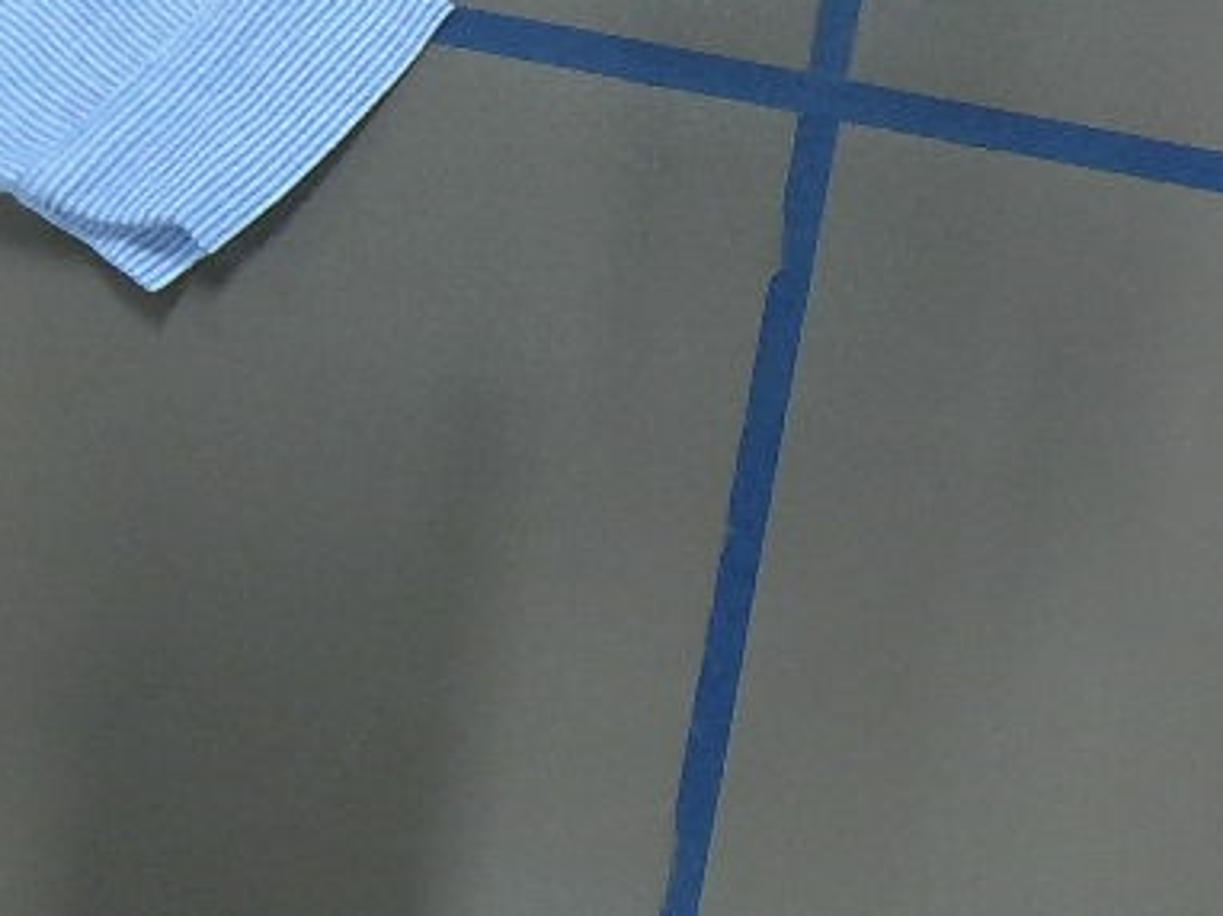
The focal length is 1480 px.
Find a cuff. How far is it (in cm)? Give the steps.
Position in the image: (315, 24)
Edge pixels: (176, 40), (311, 168)
Size in the image = √((311 − 176)² + (168 − 40)²) = 186 px
Actual size ≈ 4.4 cm
Depth = focal length × actual size ÷ size in the image = 1480 × 4.4 ÷ 186 = 35.0 cm
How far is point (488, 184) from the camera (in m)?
0.358
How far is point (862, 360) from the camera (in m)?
0.362
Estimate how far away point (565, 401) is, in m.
0.358
